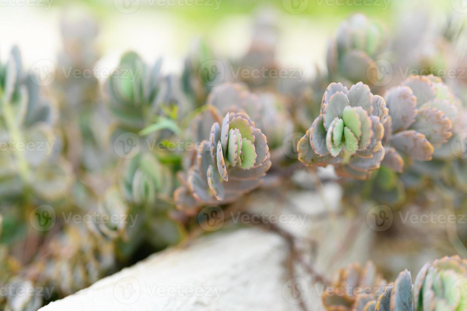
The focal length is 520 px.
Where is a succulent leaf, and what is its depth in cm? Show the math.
Position in the image: (401, 107)
Endpoints: (399, 86), (403, 130)
Apparent size = √((403 - 399)² + (130 - 86)²) = 44 px
Physical size ≈ 2.9 cm
Depth = focal length · physical size / apparent size = 520 · 2.9 / 44 = 34.3 cm
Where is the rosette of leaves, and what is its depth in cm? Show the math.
Position in the image: (416, 128)
Endpoints: (391, 191), (433, 76)
Apparent size = √((433 - 391)² + (191 - 76)²) = 122 px
Physical size ≈ 8.1 cm
Depth = focal length · physical size / apparent size = 520 · 8.1 / 122 = 34.5 cm
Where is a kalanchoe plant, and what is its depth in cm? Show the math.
Position in the image: (225, 162)
Endpoints: (187, 212), (254, 122)
Apparent size = √((254 - 187)² + (212 - 122)²) = 112 px
Physical size ≈ 7.2 cm
Depth = focal length · physical size / apparent size = 520 · 7.2 / 112 = 33.4 cm
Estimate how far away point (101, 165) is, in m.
0.484
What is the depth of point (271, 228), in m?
0.428
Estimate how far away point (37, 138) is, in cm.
41.0
